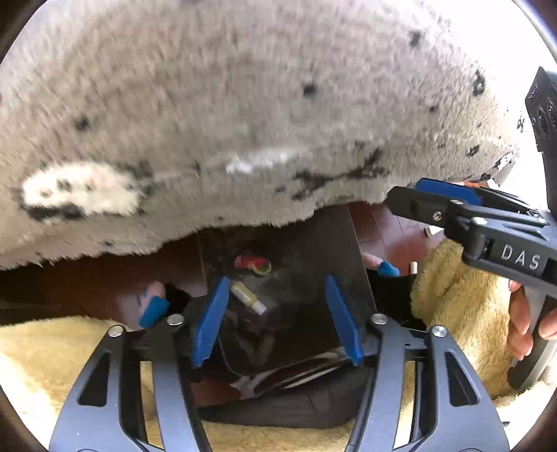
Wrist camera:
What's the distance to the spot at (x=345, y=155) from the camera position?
13.5 centimetres from the camera.
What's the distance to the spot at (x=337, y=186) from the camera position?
18.1 centimetres from the camera.
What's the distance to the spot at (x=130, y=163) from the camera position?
8.1 centimetres from the camera.
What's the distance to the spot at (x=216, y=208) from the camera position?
15.1 centimetres from the camera.
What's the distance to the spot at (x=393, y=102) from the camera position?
9.4 centimetres from the camera.
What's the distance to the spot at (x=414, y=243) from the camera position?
57.3 centimetres from the camera.
